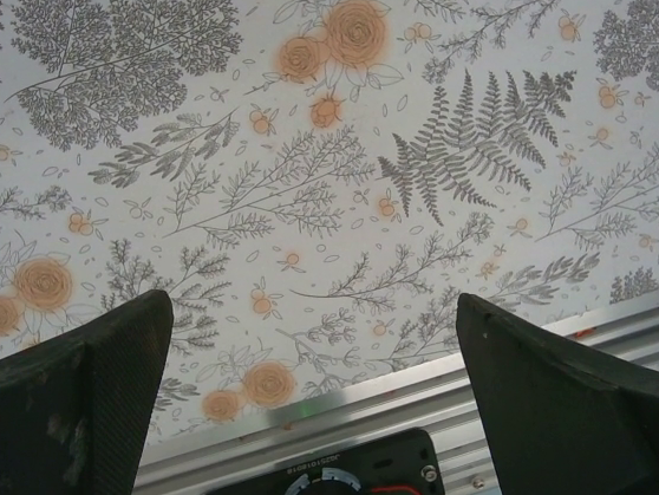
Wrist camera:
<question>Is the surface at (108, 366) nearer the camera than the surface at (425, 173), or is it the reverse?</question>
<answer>The surface at (108, 366).</answer>
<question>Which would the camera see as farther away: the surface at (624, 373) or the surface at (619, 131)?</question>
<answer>The surface at (619, 131).</answer>
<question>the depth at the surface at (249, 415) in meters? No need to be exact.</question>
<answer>0.37 m.</answer>
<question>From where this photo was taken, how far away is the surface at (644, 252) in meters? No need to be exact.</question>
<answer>0.38 m.</answer>
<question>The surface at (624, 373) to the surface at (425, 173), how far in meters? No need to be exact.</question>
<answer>0.27 m.</answer>
